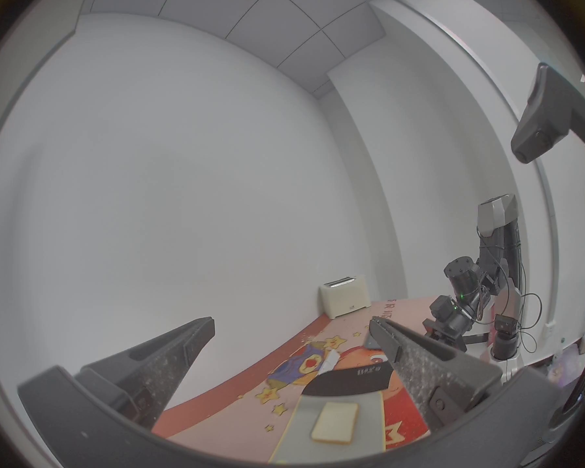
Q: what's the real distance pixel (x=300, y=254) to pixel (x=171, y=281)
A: approx. 47.7 cm
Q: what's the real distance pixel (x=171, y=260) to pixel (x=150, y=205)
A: approx. 14.7 cm
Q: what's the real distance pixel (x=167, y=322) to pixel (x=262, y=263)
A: approx. 32.8 cm
